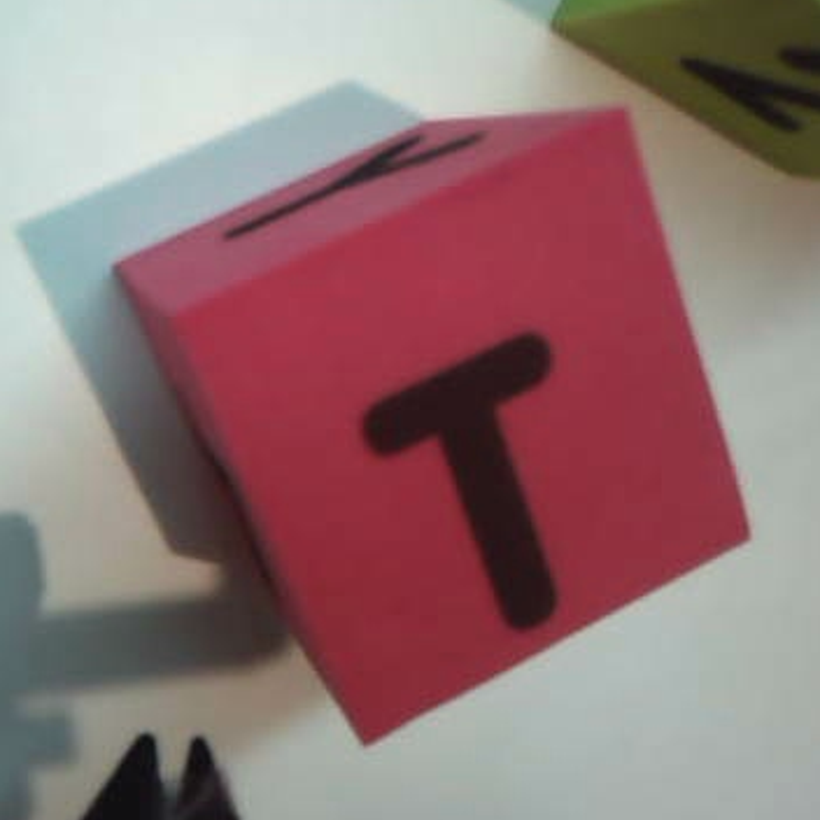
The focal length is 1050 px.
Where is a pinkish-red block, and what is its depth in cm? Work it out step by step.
Pixel: (425, 348)
Edge pixels: (244, 501), (678, 296)
Size in the image = √((678 − 244)² + (501 − 296)²) = 480 px
Physical size ≈ 5.0 cm
Depth = focal length × physical size / size in the image = 1050 × 5.0 / 480 = 10.9 cm
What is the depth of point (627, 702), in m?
0.181
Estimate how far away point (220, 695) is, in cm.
16.2
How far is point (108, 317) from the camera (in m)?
0.146
